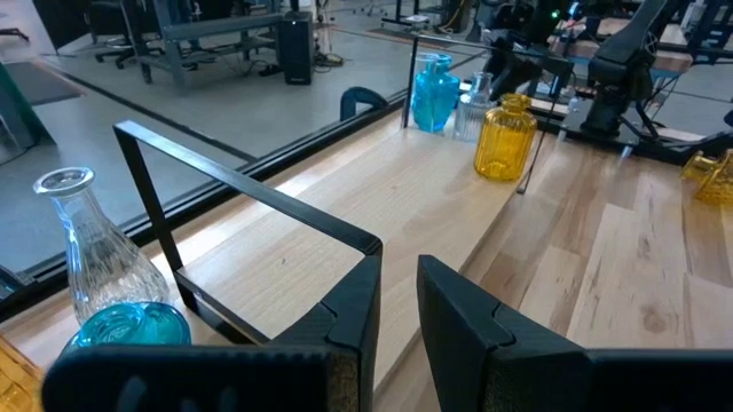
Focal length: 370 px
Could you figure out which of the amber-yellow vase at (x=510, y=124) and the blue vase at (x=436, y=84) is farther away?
the blue vase

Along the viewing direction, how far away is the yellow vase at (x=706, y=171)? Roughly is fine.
52 cm

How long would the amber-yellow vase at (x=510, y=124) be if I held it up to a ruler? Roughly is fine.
10 cm

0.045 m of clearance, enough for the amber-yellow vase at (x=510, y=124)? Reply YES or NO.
NO

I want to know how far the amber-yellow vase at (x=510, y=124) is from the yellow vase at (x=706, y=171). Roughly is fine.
33 cm

